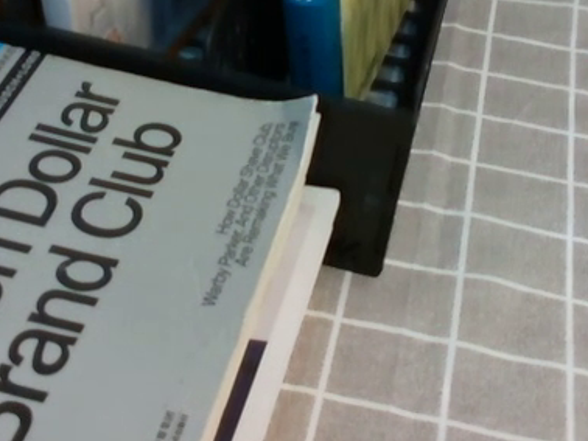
**Question:** How big is the depth gap between the spot at pixel (517,306) and the spot at pixel (16,243)? Use a full sentence.
**Answer:** Subtracting the depth of the spot at pixel (16,243) from that of the spot at pixel (517,306) gives 11.5 cm.

**Question:** What depth would a depth sensor at the camera report for the spot at pixel (285,342)? Use a full sentence.
**Answer:** In this image, the depth of the spot at pixel (285,342) is roughly 32.8 cm.

**Question:** What distance is the spot at pixel (427,404) from the camera at? Use a full sentence.
**Answer:** Looking through the camera, the spot at pixel (427,404) is about 37.0 cm away.

**Question:** what's the gap in depth from the spot at pixel (100,333) to the spot at pixel (353,106)
Use a full sentence.
**Answer:** The spot at pixel (353,106) is farther from the camera than the spot at pixel (100,333) by 7.3 cm.

**Question:** How much distance separates the camera from the spot at pixel (559,140)? Use a full sentence.
**Answer:** The camera is separated from the spot at pixel (559,140) by 49.2 cm.

**Question:** Can you estimate how far the spot at pixel (100,333) is from the spot at pixel (517,306)? Use a full sentence.
**Answer:** In the real scene, the spot at pixel (517,306) and the spot at pixel (100,333) are separated by 20.5 cm, point to point.

**Question:** What's the spatial distance between the spot at pixel (285,342) and the spot at pixel (353,106)? Use a full sentence.
**Answer:** Between the spot at pixel (285,342) and the spot at pixel (353,106), the distance is 9.0 cm.

**Question:** Compute the norm of the vector from the spot at pixel (427,404) to the spot at pixel (559,140). Use a full sentence.
**Answer:** The spot at pixel (427,404) and the spot at pixel (559,140) sit about 18.8 cm from each other.

